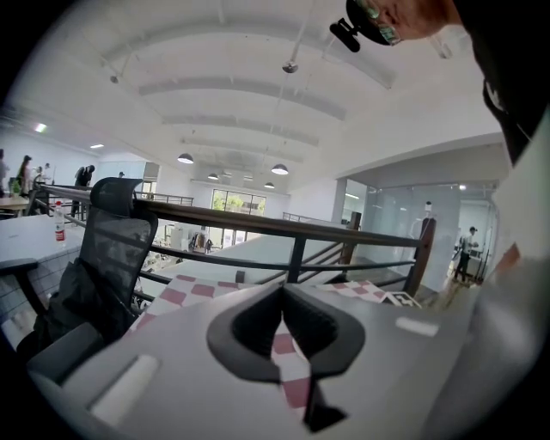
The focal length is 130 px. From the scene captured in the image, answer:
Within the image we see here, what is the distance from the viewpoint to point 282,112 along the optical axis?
272.9cm

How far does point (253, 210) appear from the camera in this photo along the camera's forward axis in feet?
18.557

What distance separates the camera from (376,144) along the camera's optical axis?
1729 mm

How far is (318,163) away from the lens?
3.933 m

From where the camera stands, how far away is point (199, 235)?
5.255 m

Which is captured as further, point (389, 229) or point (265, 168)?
point (265, 168)

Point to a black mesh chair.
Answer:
(113,241)

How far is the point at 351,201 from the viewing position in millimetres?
4173

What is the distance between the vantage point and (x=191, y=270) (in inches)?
67.29

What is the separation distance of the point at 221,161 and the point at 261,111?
124.85 inches

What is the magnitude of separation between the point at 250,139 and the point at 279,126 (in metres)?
1.195

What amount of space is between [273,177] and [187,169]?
150.68 inches

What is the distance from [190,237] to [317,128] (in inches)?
252.16

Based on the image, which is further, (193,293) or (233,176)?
(233,176)

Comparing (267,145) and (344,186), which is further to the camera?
(267,145)

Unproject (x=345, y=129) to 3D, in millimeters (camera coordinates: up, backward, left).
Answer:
(2239, -2581, -1653)

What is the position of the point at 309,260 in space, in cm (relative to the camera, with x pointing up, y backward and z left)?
(-73.9, -227.0, -58.8)

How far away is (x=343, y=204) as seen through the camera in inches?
135.08
